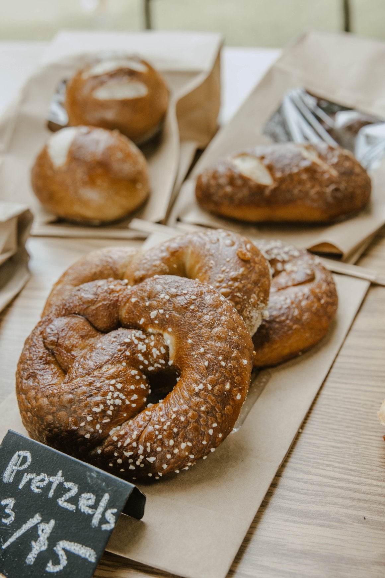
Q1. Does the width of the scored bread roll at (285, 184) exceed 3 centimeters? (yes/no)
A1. Yes.

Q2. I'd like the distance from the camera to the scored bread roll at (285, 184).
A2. ~66.7 centimeters.

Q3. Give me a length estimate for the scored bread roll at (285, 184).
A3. ~14.0 centimeters.

